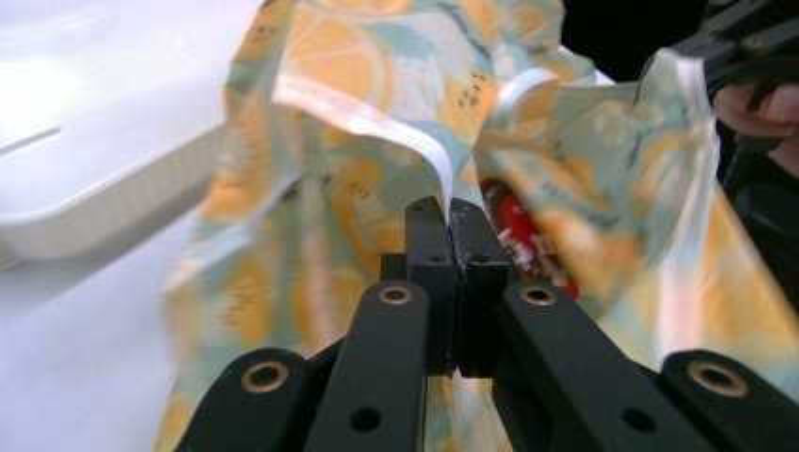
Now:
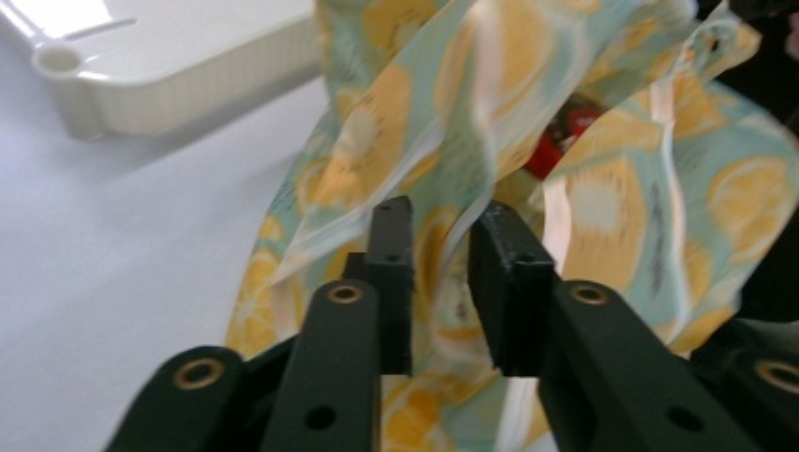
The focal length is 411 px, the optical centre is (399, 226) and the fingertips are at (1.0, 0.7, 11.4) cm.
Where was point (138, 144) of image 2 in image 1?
[57, 267]
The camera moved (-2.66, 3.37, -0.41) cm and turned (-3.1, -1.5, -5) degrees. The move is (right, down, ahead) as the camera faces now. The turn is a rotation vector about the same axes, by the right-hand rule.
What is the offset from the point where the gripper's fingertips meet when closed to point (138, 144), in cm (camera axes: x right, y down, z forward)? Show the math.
Same point in image 1: (57, 267)
Lens distortion: small
With the camera's turn undone = (57, 267) rotated by (3.1, 1.5, 5) degrees = (74, 215)
Disparity in y = 215 − 144 = 71 px
Pixels from centre = 215 − 226 = -11 px
Depth = (focal length × move down − pixels from centre × move ahead) / disparity = (411 × 3.37 − (-11) × (-0.41)) / 71 = (1385.07 − 4.51) / 71 = 1380.56 / 71 = 19.4 cm
Right of the camera ≈ -12.5 cm
Down from the camera ≈ -4.0 cm
Offset = (right, down, depth) − fingertips = (-12.5, -4.0, 19.4) − (1.0, 0.7, 11.4) = (-13.5, -4.7, 8.0) cm
Between the fingers? no
